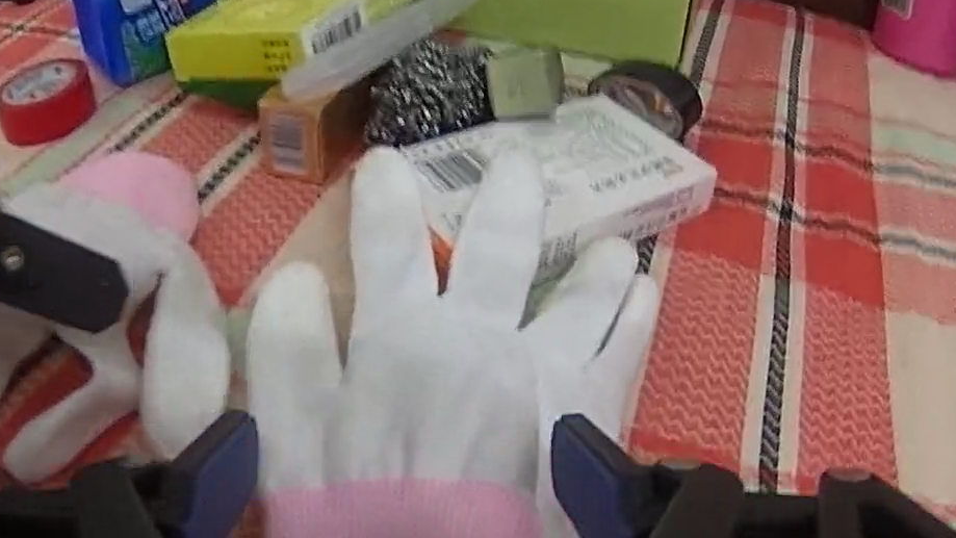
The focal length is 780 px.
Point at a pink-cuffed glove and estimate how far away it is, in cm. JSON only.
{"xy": [413, 515], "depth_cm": 14.8}
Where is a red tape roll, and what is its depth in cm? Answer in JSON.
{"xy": [44, 101], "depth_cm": 29.9}
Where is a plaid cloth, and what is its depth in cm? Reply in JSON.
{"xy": [899, 293], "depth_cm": 23.7}
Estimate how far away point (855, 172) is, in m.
0.289
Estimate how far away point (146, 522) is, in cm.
7.7
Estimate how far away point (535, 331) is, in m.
0.186
